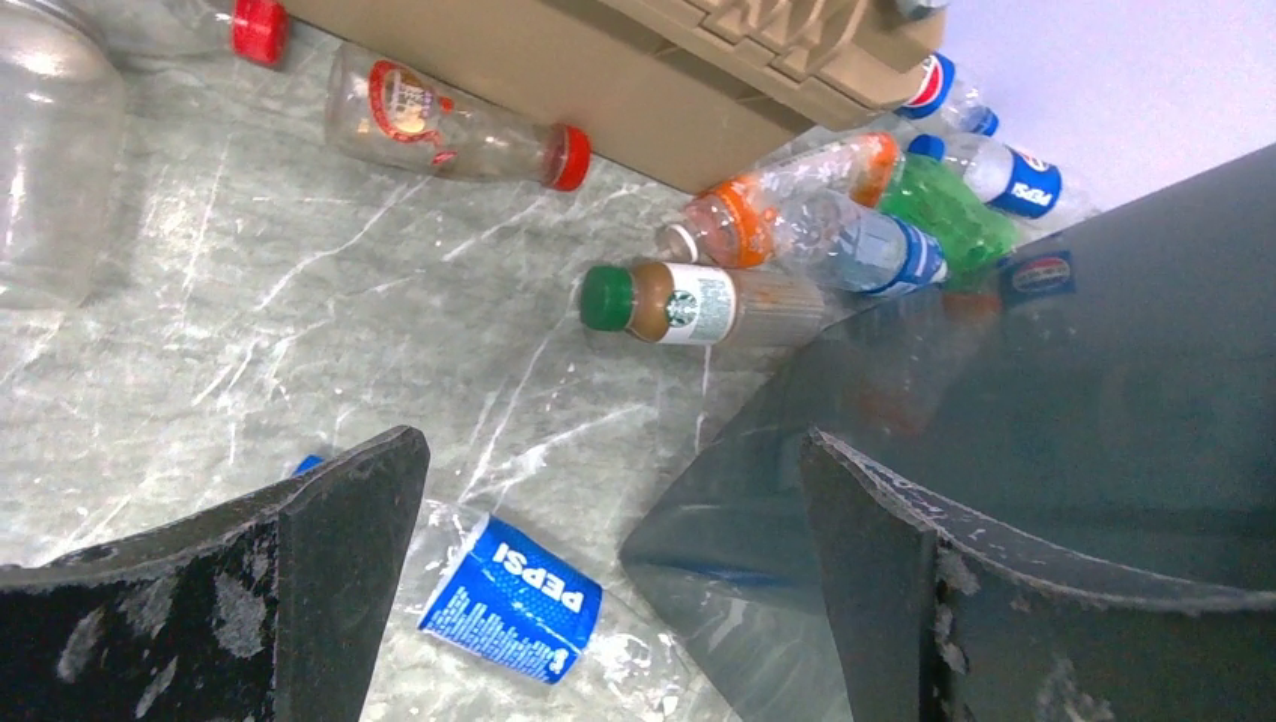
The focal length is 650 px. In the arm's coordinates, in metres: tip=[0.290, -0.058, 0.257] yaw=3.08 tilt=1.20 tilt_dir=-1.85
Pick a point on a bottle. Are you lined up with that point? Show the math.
Bottle: pixel (405, 121)
Where the gripper would land if lowered straight down: (408, 493)
Offset right in the picture ≈ -0.031 m
Offset up in the picture ≈ 0.184 m
Picture right, in the arm's axes = (cos(yaw), sin(yaw)) = (cos(3.08), sin(3.08)) = (-0.998, 0.062)
Picture up, in the arm's axes = (-sin(yaw), cos(yaw)) = (-0.062, -0.998)
Move = offset right * picture right + offset up * picture up = -0.031 * (-0.998, 0.062) + 0.184 * (-0.062, -0.998) = (0.020, -0.186) m
Target = tip + move = (0.290, -0.058) + (0.020, -0.186) = (0.310, -0.244) m
Distance to move = sqrt(0.020^2 + (-0.186)^2) = 0.187 m
Lined up (within 0.02 m)? 0.187 >= 0.02, so no
